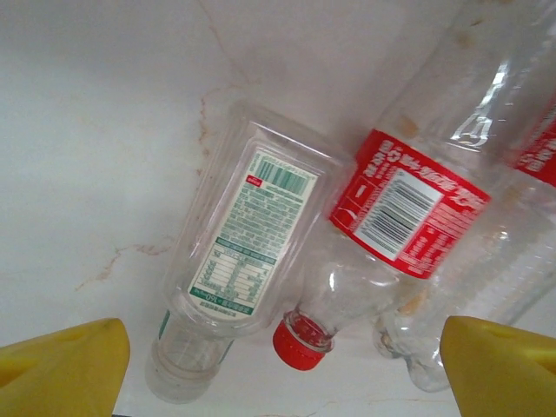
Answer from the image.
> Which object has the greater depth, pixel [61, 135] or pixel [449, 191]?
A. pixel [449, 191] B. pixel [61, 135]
B
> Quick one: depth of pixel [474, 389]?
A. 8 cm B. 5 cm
A
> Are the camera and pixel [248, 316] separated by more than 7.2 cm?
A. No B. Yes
B
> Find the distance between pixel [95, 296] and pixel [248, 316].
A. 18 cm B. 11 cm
B
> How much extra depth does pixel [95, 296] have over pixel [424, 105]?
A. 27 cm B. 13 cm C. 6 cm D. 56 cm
C
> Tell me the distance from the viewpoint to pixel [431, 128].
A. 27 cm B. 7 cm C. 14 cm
C
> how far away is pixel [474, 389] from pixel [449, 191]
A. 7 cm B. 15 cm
A
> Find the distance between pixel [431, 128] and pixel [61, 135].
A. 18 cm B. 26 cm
A
